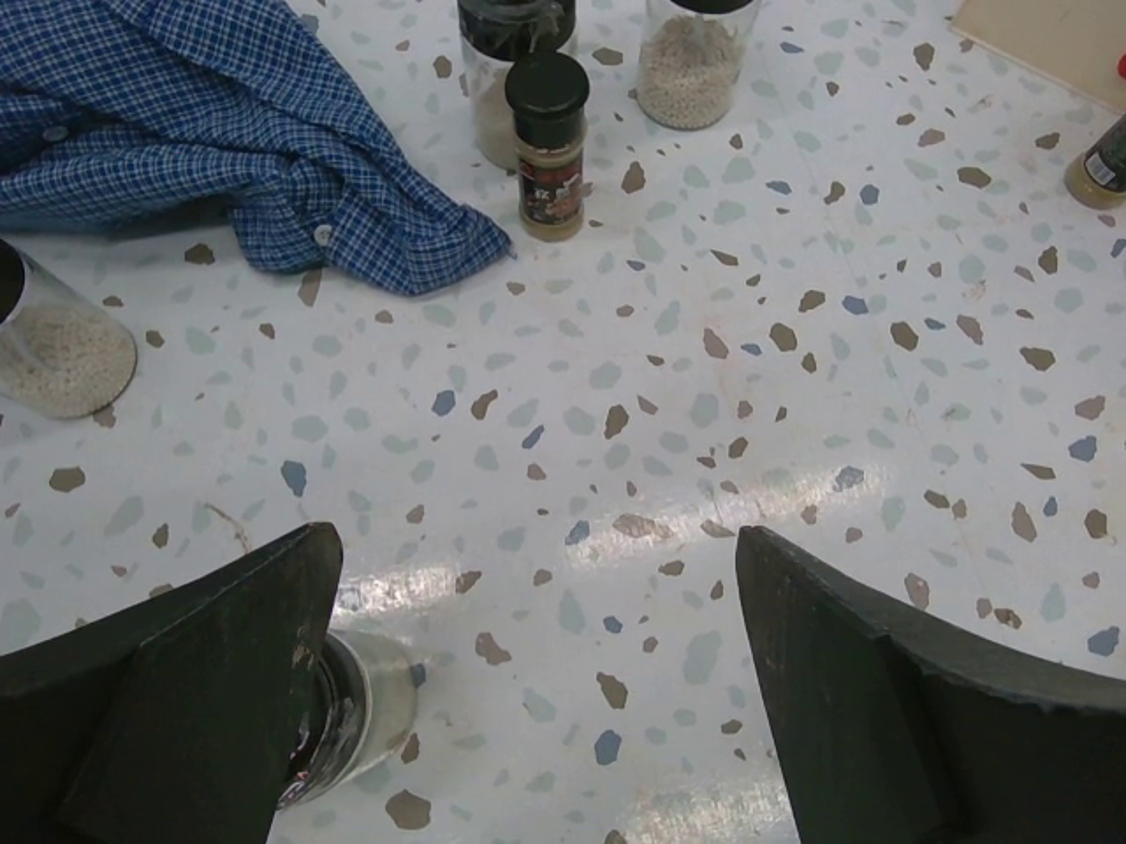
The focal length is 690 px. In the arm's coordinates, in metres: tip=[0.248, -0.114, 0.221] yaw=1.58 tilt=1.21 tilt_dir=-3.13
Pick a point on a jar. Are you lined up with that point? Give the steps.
Jar: at (694, 44)
Going straight down, the gripper lands at: (558, 624)
Gap right in the image ≈ 0.077 m
Gap up in the image ≈ 0.309 m
Image right, in the arm's axes = (cos(yaw), sin(yaw)) = (cos(1.58), sin(1.58)) = (-0.009, 1.000)
Image up, in the arm's axes = (-sin(yaw), cos(yaw)) = (-1.000, -0.009)
Move = gap right × image right + gap up × image up = 0.077 × (-0.009, 1.000) + 0.309 × (-1.000, -0.009) = (-0.310, 0.074) m
Target = tip + move = (0.248, -0.114) + (-0.310, 0.074) = (-0.062, -0.040) m
Distance to move = √((-0.310)² + 0.074²) = 0.319 m
Lined up (within 0.02 m)? 0.319 ≥ 0.02, so no
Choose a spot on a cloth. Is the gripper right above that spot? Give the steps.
Cloth: at (146, 106)
Going straight down, the gripper lands at: (558, 624)
Gap right in the image ≈ -0.229 m
Gap up in the image ≈ 0.273 m
Image right, in the arm's axes = (cos(yaw), sin(yaw)) = (cos(1.58), sin(1.58)) = (-0.009, 1.000)
Image up, in the arm's axes = (-sin(yaw), cos(yaw)) = (-1.000, -0.009)
Move = gap right × image right + gap up × image up = -0.229 × (-0.009, 1.000) + 0.273 × (-1.000, -0.009) = (-0.271, -0.231) m
Target = tip + move = (0.248, -0.114) + (-0.271, -0.231) = (-0.023, -0.345) m
Distance to move = √((-0.271)² + (-0.231)²) = 0.356 m
Lined up (within 0.02 m)? 0.356 ≥ 0.02, so no
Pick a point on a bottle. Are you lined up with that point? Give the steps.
Bottle: at (549, 87)
Going straight down, the gripper lands at: (558, 624)
Gap right in the image ≈ -0.003 m
Gap up in the image ≈ 0.235 m
Image right, in the arm's axes = (cos(yaw), sin(yaw)) = (cos(1.58), sin(1.58)) = (-0.009, 1.000)
Image up, in the arm's axes = (-sin(yaw), cos(yaw)) = (-1.000, -0.009)
Move = gap right × image right + gap up × image up = -0.003 × (-0.009, 1.000) + 0.235 × (-1.000, -0.009) = (-0.235, -0.005) m
Target = tip + move = (0.248, -0.114) + (-0.235, -0.005) = (0.013, -0.119) m
Distance to move = √((-0.235)² + (-0.005)²) = 0.235 m
Lined up (within 0.02 m)? 0.235 ≥ 0.02, so no
